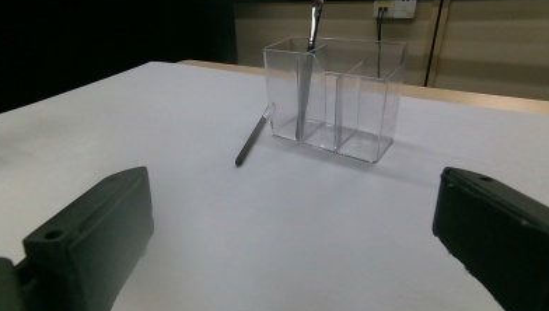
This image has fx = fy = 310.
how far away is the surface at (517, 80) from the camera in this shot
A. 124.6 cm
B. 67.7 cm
A
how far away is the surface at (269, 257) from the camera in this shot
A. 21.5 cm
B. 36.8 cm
A
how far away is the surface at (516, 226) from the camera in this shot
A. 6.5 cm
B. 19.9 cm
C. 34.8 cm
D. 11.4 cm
A
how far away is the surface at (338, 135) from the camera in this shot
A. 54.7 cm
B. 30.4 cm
B
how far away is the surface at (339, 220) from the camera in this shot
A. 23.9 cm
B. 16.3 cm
A
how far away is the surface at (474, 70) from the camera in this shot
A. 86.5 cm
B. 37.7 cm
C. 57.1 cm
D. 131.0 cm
D
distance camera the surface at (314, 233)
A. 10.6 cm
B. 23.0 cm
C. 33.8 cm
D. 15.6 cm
B
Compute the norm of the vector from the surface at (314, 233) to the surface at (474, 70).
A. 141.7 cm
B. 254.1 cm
A
